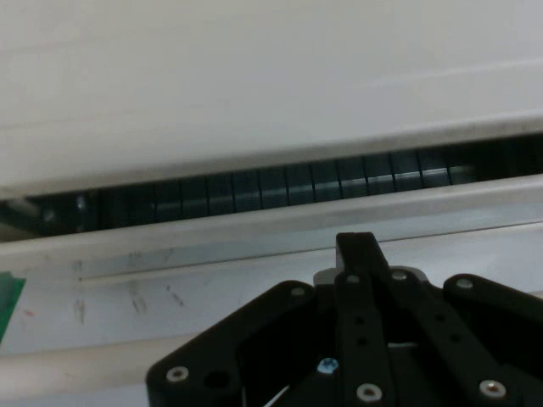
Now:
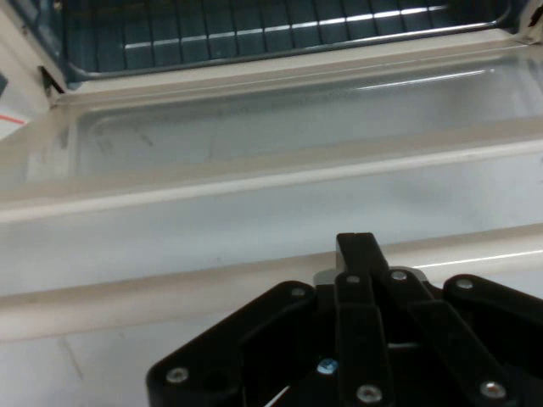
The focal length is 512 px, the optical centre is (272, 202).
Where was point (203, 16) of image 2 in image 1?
[228, 185]
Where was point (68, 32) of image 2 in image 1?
[100, 215]
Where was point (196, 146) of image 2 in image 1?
[222, 306]
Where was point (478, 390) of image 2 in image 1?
on the gripper
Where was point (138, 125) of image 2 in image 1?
[167, 282]
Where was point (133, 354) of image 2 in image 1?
out of view
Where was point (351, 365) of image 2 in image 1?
on the gripper
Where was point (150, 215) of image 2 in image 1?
hidden
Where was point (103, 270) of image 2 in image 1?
out of view
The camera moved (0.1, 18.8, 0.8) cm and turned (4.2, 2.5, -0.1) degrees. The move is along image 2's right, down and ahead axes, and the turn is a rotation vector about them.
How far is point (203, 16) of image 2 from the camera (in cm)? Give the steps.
Same point in image 1: (228, 185)
Lens distortion: small
Without the rotation = (228, 185) rotated by (-4.2, -2.5, 0.1) degrees = (205, 222)
Parallax in y = 222 − 16 = 206 px
Pixels from centre = 222 − 202 = 20 px
Depth = (focal length × move down − pixels from centre × move ahead) ÷ parallax = (512 × 18.8 − 20 × 0.8) ÷ 206 = (9625.6 − 16) ÷ 206 = 9609.6 ÷ 206 = 46.6 cm
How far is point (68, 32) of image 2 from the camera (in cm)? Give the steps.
Same point in image 1: (100, 215)
Lens distortion: small
Without the rotation = (100, 215) rotated by (-4.2, -2.5, 0.1) degrees = (74, 253)
Parallax in y = 253 − 32 = 221 px
Pixels from centre = 253 − 202 = 51 px
Depth = (focal length × move down − pixels from centre × move ahead) ÷ parallax = (512 × 18.8 − 51 × 0.8) ÷ 221 = (9625.6 − 40.8) ÷ 221 = 9584.8 ÷ 221 = 43.4 cm
